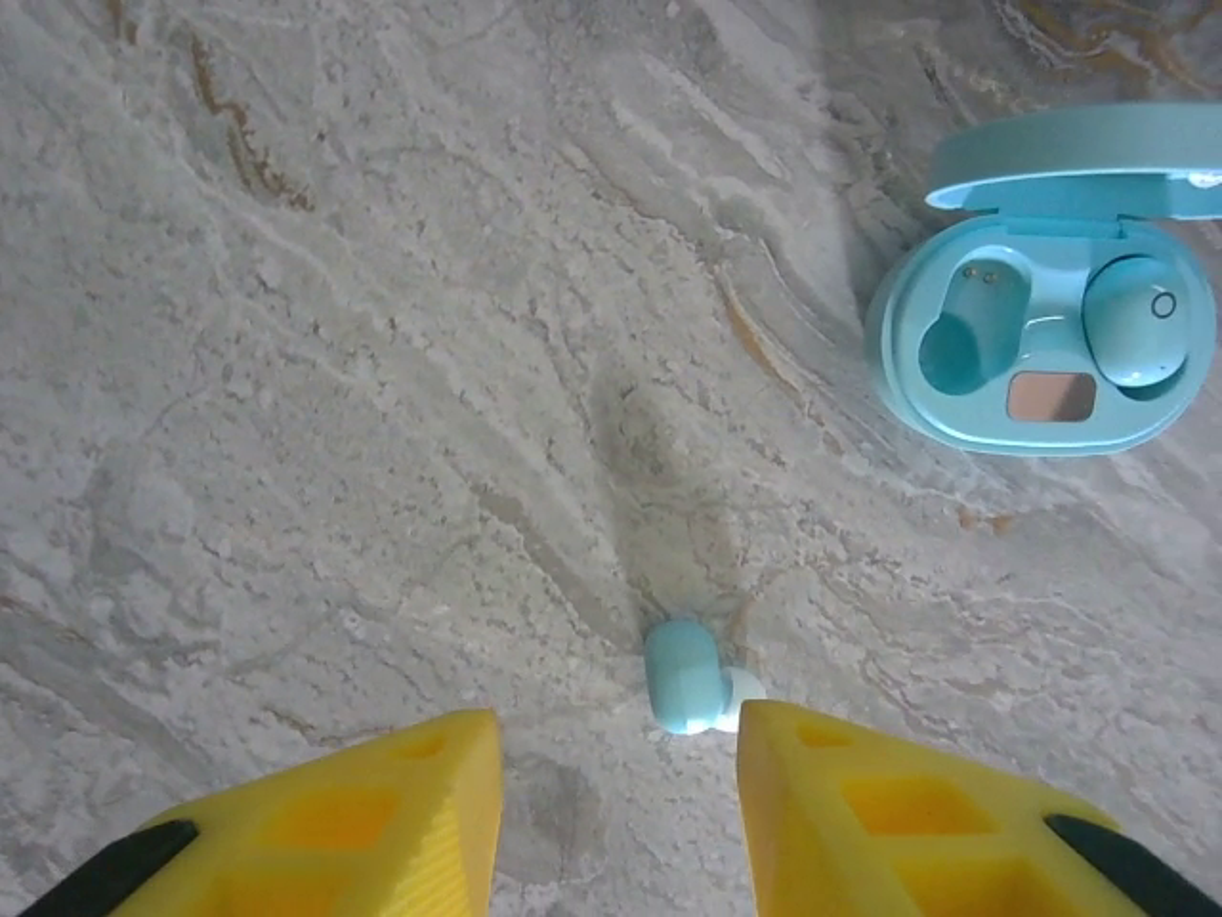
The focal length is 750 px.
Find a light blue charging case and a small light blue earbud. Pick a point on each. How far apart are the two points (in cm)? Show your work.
Light blue charging case: at (978, 310), depth ≈ 12.8 cm
Small light blue earbud: at (697, 696), depth ≈ 13.7 cm
Difference in the image plane ≈ 8.4 cm
Depth difference = 13.7 − 12.8 = 0.9 cm
Total distance = √(difference in the image plane² + depth difference²) = √(8.4² + 0.9²) = 8.4 cm
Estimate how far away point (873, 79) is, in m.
0.135
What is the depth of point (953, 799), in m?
0.068
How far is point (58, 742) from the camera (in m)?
0.145
